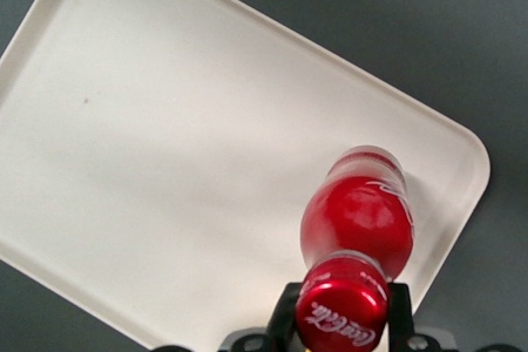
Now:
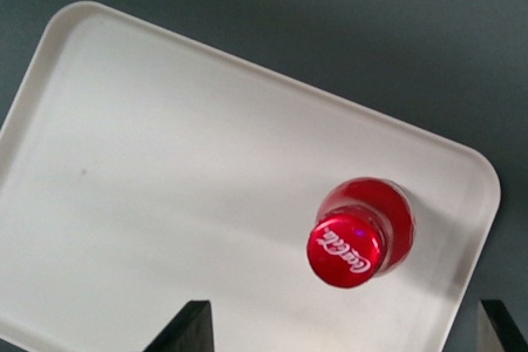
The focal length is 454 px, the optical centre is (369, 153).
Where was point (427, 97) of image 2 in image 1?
[433, 75]
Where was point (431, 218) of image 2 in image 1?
[420, 190]
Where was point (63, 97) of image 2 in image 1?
[73, 25]
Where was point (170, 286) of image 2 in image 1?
[159, 223]
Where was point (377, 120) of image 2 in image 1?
[381, 90]
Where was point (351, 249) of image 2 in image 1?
moved
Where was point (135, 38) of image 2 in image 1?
out of view
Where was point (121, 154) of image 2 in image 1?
[125, 88]
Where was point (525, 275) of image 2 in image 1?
[500, 255]
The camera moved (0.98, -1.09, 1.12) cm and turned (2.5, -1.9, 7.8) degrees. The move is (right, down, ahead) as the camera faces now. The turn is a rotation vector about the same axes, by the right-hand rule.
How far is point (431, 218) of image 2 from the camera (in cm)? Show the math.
Same point in image 1: (420, 190)
Lens distortion: small
Corrected for the turn = (420, 190) rotated by (-2.5, 1.9, -7.8) degrees = (441, 202)
Disparity in y = 202 − 218 = -16 px
Pixels from centre = 202 − 153 = 49 px
Depth = (focal length × move down − pixels from centre × move ahead) / disparity = (454 × (-1.09) − 49 × 1.12) / (-16) = (-494.86 − 54.88) / (-16) = -549.74 / (-16) = 34.4 cm
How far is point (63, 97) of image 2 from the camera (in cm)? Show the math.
Same point in image 1: (73, 25)
Lens distortion: small
Corrected for the turn = (73, 25) rotated by (-2.5, 1.9, -7.8) degrees = (84, 87)
Disparity in x = 84 − 63 = 21 px
Pixels from centre = 84 − 369 = -285 px
Depth = (focal length × move right − pixels from centre × move ahead) / disparity = (454 × 0.98 − (-285) × 1.12) / 21 = (444.92 − (-319.2)) / 21 = 764.12 / 21 = 36.4 cm
